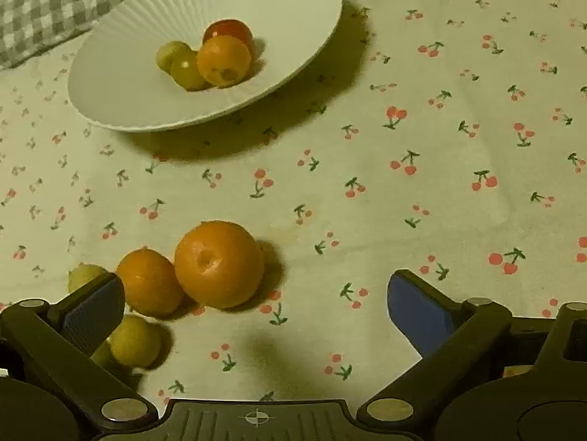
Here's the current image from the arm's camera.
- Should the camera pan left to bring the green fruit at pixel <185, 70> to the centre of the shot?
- yes
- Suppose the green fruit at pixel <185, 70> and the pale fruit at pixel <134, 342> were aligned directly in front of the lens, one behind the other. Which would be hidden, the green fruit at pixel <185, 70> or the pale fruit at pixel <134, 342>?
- the green fruit
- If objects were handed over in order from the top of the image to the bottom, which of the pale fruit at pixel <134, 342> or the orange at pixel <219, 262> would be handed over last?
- the pale fruit
